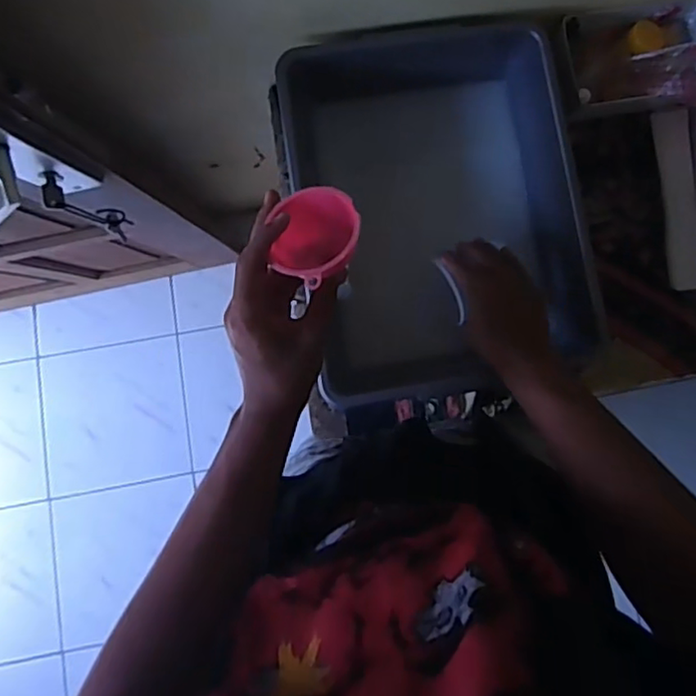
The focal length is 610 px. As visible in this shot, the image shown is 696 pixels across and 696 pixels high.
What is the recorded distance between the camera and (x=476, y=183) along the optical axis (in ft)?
2.38

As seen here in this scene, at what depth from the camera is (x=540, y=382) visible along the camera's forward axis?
0.57 meters

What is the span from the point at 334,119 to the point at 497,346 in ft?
1.04

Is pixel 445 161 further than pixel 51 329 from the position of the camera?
No

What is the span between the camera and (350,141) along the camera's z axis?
68.9 cm

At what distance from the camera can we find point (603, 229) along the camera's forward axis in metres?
0.74

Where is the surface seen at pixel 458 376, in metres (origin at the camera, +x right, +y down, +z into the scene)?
(0.127, 0.025, 0.693)

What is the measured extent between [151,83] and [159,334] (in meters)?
0.85

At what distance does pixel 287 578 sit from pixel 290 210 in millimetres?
258

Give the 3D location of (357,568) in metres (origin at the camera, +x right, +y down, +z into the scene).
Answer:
(0.009, 0.134, 0.427)

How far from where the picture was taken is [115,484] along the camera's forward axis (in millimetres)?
1435

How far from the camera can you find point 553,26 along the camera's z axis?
63.6 centimetres

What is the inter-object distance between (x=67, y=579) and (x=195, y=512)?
1.11 meters

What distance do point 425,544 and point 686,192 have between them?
55.7 cm

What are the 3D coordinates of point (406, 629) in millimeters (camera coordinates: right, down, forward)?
(35, 149, 376)

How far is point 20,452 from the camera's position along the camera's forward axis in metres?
1.45

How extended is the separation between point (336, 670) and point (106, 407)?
3.867ft

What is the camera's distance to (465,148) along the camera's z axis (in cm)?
70.6

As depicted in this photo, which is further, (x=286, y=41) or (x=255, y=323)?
(x=286, y=41)

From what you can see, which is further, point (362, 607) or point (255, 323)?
point (255, 323)

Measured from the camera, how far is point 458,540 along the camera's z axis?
41.9 centimetres

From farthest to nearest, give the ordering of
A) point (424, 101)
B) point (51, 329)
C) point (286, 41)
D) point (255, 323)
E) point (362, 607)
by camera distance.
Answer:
point (51, 329) > point (424, 101) > point (286, 41) > point (255, 323) > point (362, 607)

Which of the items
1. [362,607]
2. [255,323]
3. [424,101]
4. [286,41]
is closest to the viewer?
[362,607]
